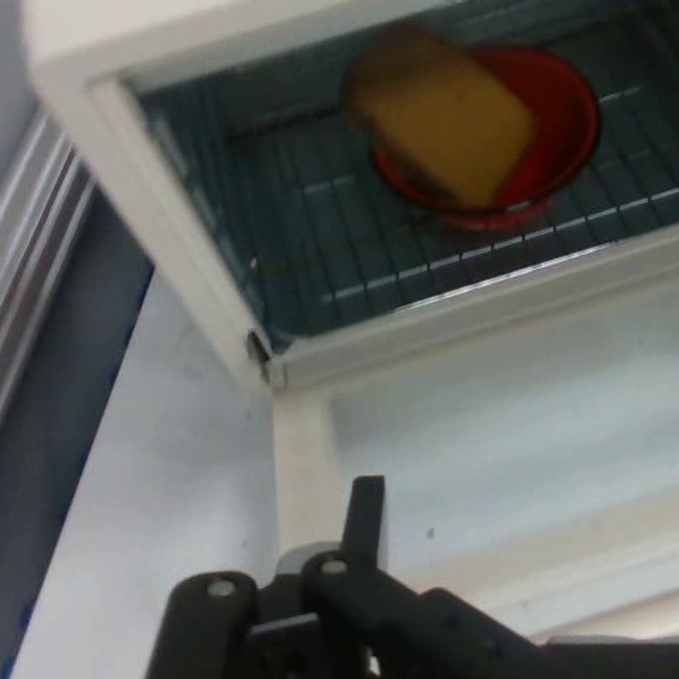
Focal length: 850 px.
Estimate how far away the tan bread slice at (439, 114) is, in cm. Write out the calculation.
Real span ~ 14.0 cm
Endpoints: (365, 51), (510, 175)
Apparent span = sqrt((510 - 365)**2 + (175 - 51)**2) = 191 px
Depth = focal length * real span / apparent span = 850 * 14.0 / 191 = 62.3 cm
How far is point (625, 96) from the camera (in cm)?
73.7
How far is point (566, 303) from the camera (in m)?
0.632
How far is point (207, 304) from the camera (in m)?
0.494
